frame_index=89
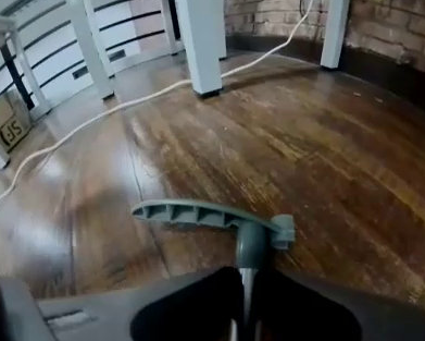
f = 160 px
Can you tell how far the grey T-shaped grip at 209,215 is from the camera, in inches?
About 4.8 inches

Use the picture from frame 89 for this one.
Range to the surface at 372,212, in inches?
About 4.3 inches

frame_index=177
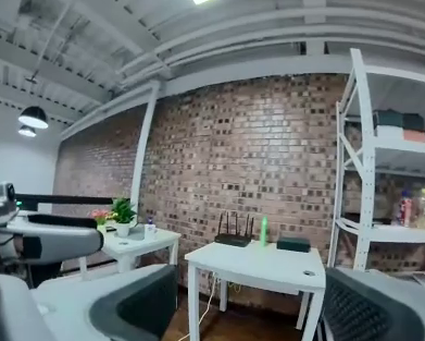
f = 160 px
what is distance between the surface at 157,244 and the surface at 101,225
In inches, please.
About 17.4 inches

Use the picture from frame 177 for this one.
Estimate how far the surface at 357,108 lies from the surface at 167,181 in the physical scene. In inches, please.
About 77.6 inches

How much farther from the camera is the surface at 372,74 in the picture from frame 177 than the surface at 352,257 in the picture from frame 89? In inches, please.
18.1 inches

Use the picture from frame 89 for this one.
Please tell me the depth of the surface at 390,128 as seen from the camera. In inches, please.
About 7.6 inches

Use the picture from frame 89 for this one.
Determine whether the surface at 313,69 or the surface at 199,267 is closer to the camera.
The surface at 199,267

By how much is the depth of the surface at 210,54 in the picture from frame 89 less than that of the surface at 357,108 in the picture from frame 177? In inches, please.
23.9 inches

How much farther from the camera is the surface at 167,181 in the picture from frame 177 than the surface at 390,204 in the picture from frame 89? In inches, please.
70.9 inches

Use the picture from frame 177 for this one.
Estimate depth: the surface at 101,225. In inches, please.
About 43.9 inches

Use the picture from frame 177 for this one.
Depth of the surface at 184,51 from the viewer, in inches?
About 64.3 inches

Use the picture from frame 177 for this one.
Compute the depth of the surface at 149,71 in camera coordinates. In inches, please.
About 78.4 inches

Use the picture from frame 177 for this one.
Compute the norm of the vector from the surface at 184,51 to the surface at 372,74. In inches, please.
About 68.4 inches

